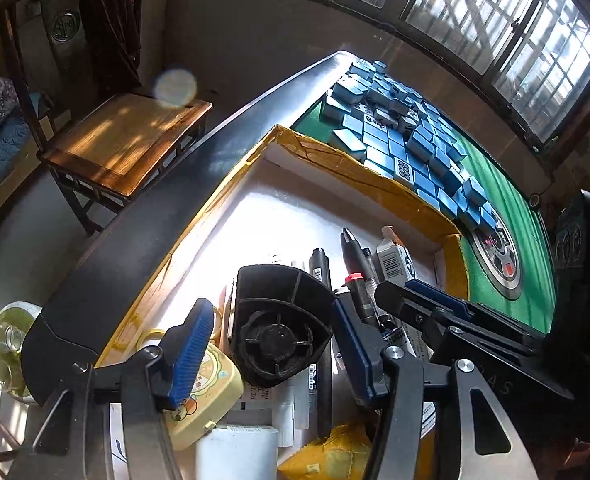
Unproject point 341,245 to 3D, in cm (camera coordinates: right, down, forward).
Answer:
(4.1, 0.5, 22.4)

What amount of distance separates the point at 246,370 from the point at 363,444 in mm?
94

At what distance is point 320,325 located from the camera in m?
0.13

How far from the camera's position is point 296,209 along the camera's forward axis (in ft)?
0.74

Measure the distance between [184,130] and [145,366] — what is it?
695mm

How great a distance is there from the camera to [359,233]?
9.36 inches

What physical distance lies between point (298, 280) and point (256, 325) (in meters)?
0.03

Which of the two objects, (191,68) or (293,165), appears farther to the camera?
(191,68)

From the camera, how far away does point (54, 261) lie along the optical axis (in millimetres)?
686

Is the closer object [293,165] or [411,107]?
[293,165]

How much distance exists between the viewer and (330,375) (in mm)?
151

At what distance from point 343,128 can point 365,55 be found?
45.29 inches

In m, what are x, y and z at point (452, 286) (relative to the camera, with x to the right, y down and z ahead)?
(0.157, 0.046, 0.217)

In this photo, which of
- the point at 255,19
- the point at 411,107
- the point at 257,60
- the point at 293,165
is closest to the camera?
the point at 293,165

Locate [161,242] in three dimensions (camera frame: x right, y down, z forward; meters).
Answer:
(-0.100, 0.002, 0.174)

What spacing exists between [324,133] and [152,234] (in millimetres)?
253

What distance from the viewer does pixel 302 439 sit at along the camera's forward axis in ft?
0.43

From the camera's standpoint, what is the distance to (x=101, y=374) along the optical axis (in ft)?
0.19

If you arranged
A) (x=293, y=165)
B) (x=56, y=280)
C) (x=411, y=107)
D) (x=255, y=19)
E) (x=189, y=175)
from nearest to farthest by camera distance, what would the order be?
(x=189, y=175) < (x=293, y=165) < (x=411, y=107) < (x=56, y=280) < (x=255, y=19)

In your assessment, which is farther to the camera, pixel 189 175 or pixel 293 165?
pixel 293 165

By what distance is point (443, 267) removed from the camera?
0.784ft

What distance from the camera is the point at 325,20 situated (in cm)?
95.3

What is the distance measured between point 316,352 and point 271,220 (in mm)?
119
